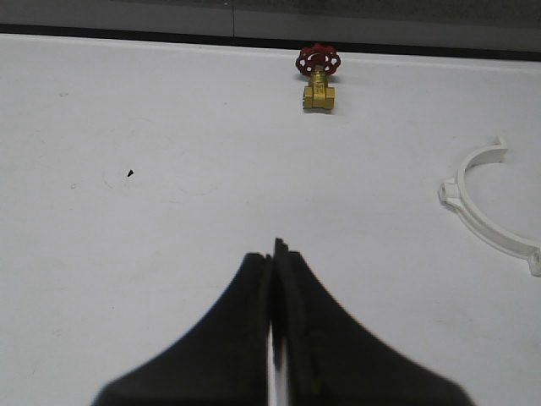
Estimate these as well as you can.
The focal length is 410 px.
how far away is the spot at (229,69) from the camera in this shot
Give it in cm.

52.1 cm from the camera.

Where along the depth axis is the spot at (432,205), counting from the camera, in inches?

That's 15.5 in.

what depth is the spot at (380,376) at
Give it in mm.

The camera is 63 mm from the spot at (380,376).

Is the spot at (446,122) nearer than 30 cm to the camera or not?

no

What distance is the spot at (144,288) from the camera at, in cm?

Approximately 33.0 cm.

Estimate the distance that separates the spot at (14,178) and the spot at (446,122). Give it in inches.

Roughly 17.8 in.

